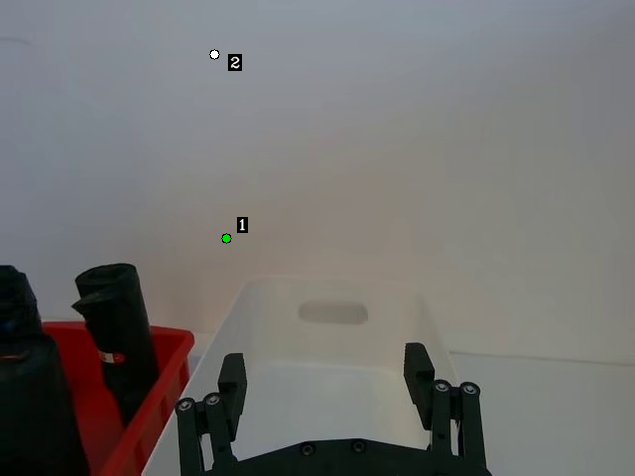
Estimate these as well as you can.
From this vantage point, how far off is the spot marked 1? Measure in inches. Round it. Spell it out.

Eighteen inches

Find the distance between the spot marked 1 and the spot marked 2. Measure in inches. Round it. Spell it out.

Eight inches

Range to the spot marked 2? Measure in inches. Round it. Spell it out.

Fifteen inches

